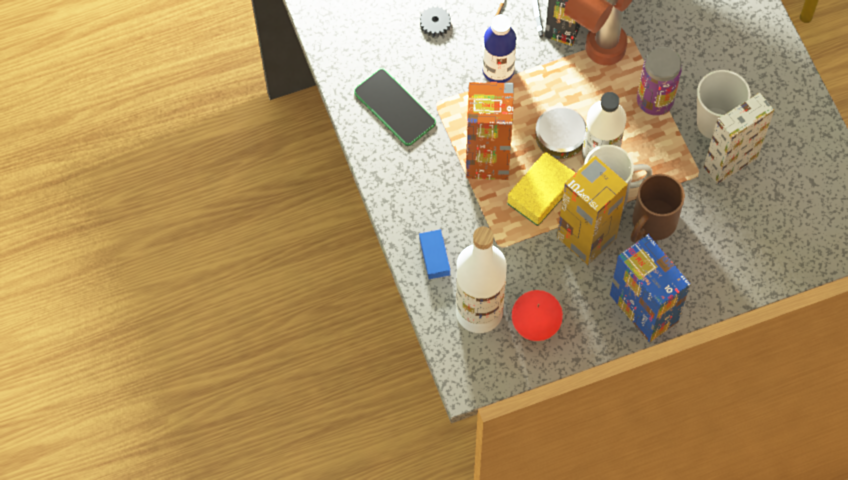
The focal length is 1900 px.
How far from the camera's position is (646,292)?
114.89 inches

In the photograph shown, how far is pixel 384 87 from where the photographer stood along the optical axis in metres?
3.23

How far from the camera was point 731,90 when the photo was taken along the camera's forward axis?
315.7 cm

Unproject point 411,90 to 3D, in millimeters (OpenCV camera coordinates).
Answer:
(-21, -254, 3234)

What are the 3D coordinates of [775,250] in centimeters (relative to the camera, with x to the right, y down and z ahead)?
(57.5, 1.7, 311.0)

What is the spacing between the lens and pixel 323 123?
4136mm

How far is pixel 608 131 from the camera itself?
303.7 cm

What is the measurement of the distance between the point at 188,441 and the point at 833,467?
1.28 metres

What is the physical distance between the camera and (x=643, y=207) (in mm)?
3037

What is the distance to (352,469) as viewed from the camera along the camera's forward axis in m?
3.82

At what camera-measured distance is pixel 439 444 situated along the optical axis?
12.603 feet

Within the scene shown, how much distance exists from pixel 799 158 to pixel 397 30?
0.72m

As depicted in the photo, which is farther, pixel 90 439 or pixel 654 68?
pixel 90 439

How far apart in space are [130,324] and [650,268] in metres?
1.41

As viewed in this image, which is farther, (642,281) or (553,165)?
(553,165)

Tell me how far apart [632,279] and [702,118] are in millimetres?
357

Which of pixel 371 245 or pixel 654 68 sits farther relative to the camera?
pixel 371 245
